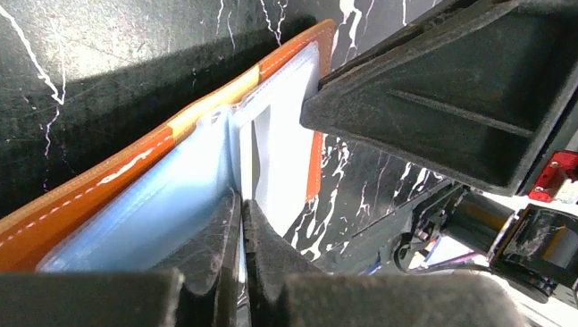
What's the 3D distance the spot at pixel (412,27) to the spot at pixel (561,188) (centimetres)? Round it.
Roughly 7 centimeters.

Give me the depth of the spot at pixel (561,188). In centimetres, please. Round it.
13 centimeters or so.

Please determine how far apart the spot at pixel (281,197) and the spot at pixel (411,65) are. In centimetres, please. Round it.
8 centimeters

